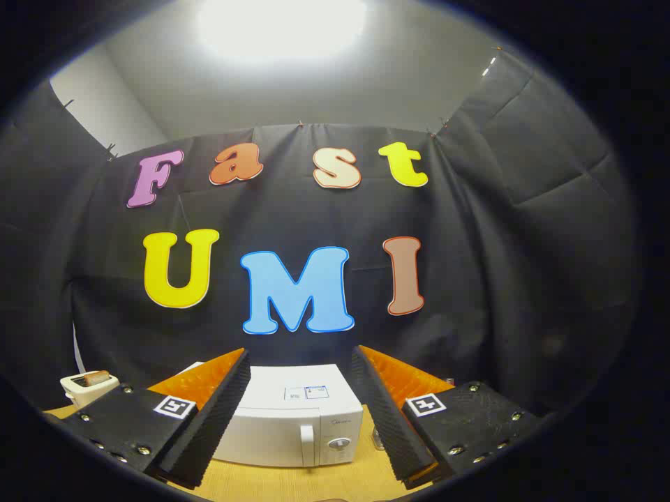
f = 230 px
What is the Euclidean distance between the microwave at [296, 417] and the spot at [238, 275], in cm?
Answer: Somewhere around 49.3 cm.
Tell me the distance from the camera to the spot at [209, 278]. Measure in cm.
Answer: The depth is 61.5 cm.
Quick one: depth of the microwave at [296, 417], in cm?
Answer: 26.0 cm or so.
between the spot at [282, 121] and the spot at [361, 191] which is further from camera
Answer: That would be the spot at [282, 121].
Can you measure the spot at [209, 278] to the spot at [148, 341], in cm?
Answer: Looks like 35.0 cm.
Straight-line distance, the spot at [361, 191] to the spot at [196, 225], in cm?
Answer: About 60.1 cm, straight-line.
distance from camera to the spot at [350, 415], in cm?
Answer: 26.9 cm.
